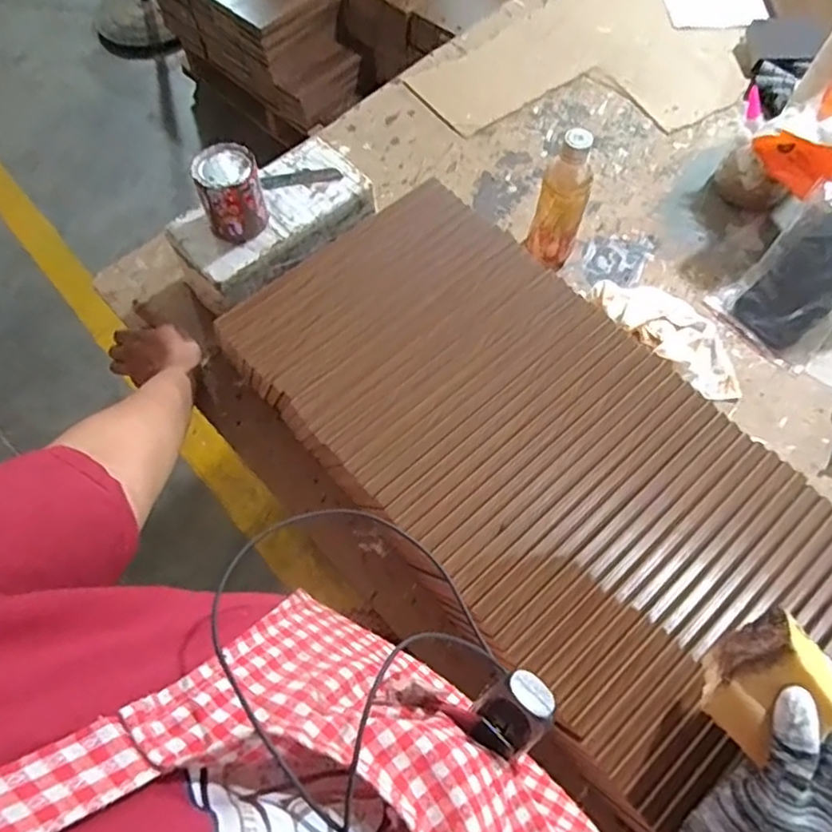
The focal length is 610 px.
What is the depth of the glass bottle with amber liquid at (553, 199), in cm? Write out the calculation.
Endpoints: (583, 128), (542, 264)
True span ≈ 16.4 cm
Apparent span = sqrt((583 - 542)^2 + (264 - 128)^2) = 142 px
Depth = focal length * true span / apparent span = 610 * 16.4 / 142 = 70.5 cm
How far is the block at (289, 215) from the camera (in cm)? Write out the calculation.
Endpoints: (186, 279), (360, 171)
True span ≈ 23.8 cm
Apparent span = sqrt((360 - 186)^2 + (279 - 171)^2) = 205 px
Depth = focal length * true span / apparent span = 610 * 23.8 / 205 = 70.8 cm
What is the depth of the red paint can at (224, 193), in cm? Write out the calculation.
Endpoints: (214, 144), (249, 241)
True span ≈ 10.9 cm
Apparent span = sqrt((249 - 214)^2 + (241 - 144)^2) = 103 px
Depth = focal length * true span / apparent span = 610 * 10.9 / 103 = 64.6 cm
